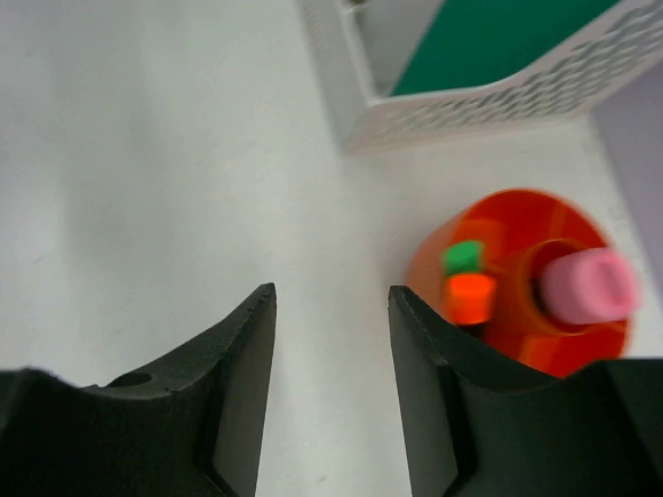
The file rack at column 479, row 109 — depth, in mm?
It's 385 mm away.

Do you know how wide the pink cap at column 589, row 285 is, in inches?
Somewhere near 2.0 in.

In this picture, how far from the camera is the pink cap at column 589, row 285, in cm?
Roughly 24.4 cm from the viewpoint.

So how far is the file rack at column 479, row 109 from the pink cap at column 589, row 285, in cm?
roughly 19.4 cm

